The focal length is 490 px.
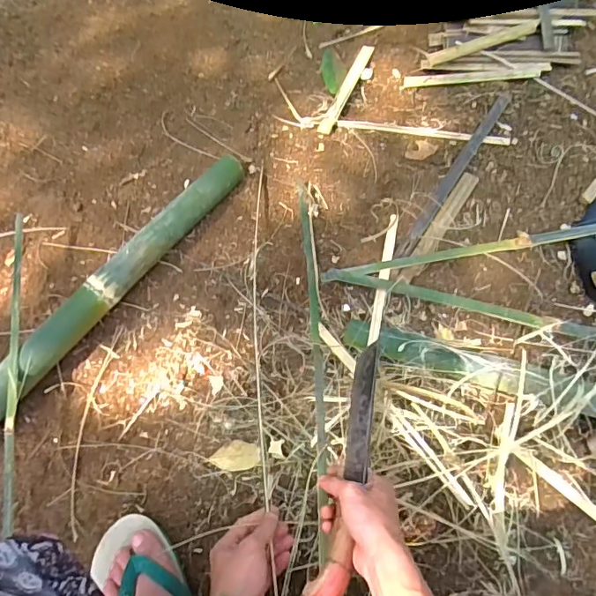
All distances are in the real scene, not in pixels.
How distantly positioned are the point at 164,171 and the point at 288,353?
0.45m

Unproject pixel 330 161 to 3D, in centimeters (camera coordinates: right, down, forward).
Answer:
(6.1, -25.9, 93.6)

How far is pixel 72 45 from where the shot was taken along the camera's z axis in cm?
115.5

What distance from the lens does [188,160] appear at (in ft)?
3.18

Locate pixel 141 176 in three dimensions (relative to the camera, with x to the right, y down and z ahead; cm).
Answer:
(-30.3, -23.5, 95.3)

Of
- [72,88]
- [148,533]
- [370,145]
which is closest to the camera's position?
[148,533]

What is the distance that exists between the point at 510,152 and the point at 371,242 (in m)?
0.32

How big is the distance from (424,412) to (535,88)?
70.2 centimetres

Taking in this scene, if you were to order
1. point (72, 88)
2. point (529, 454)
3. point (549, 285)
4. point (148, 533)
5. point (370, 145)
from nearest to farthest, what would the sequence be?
point (148, 533)
point (529, 454)
point (549, 285)
point (370, 145)
point (72, 88)

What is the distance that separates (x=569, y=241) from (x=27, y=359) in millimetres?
897

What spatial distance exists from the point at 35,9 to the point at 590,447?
1.54 m

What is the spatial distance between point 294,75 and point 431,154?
1.170 feet

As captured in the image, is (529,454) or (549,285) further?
(549,285)

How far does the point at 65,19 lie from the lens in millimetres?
1213

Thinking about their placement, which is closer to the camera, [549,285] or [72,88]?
[549,285]

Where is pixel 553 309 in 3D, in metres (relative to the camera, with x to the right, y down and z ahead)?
(0.422, 0.020, 0.814)

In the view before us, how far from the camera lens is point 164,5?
1.22 metres

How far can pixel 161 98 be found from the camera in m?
1.05

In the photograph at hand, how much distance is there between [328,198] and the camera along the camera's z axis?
0.90m

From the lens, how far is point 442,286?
835 mm

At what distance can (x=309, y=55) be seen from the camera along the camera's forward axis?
107.7cm

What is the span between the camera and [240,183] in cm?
91.9

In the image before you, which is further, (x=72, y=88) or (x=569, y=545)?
(x=72, y=88)
